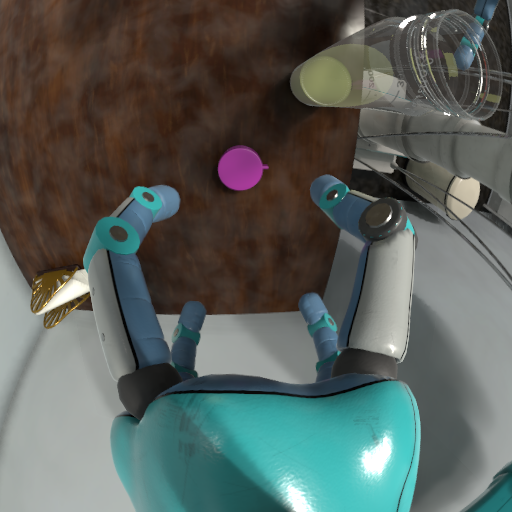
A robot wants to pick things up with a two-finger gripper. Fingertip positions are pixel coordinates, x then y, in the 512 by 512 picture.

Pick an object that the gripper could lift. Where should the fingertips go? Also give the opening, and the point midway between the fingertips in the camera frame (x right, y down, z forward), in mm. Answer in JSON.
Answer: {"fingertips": [[239, 194], [241, 135]], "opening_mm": 76, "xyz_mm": [-19, -109, 269]}

